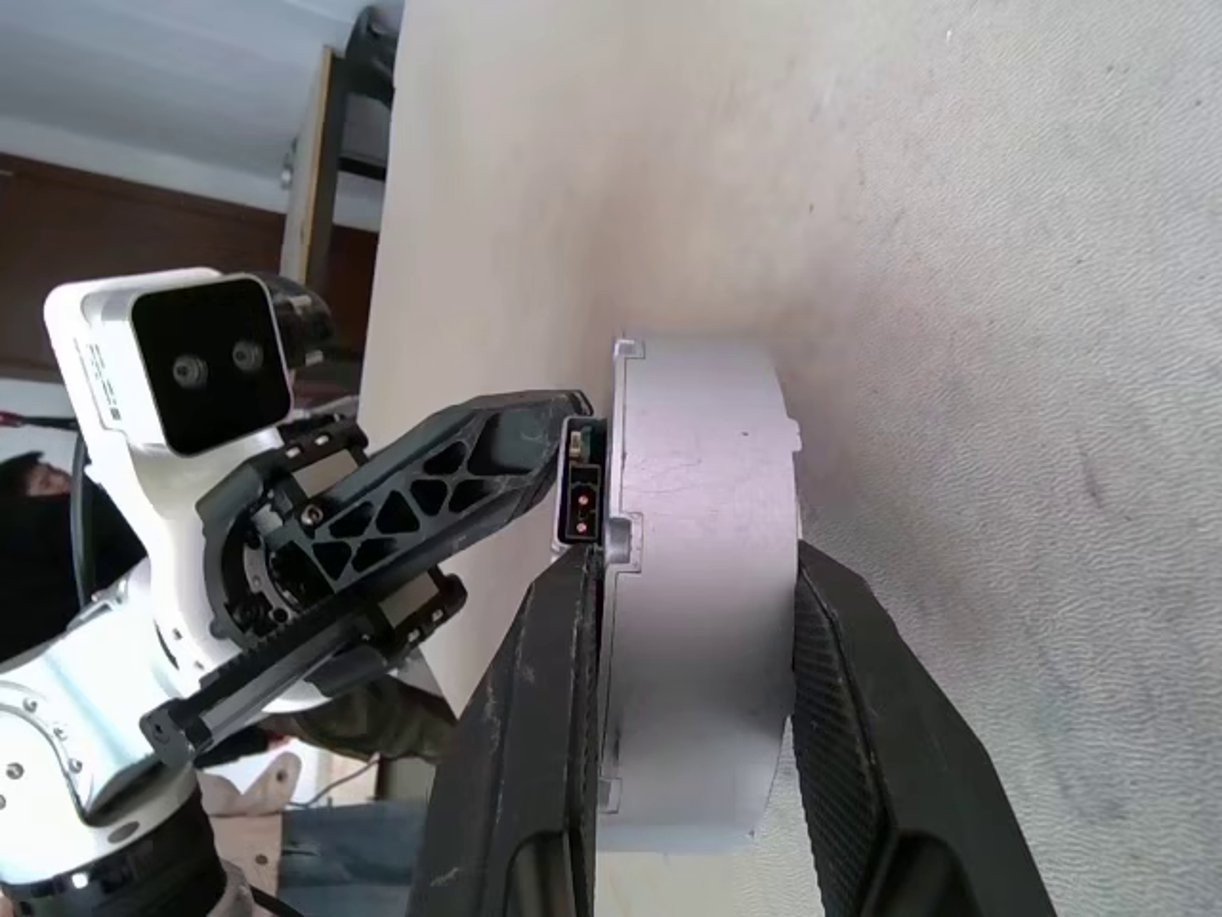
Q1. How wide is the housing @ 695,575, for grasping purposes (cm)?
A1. 2.2

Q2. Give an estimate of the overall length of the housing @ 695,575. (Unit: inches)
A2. 2.8

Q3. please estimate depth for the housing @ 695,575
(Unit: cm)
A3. 8.8

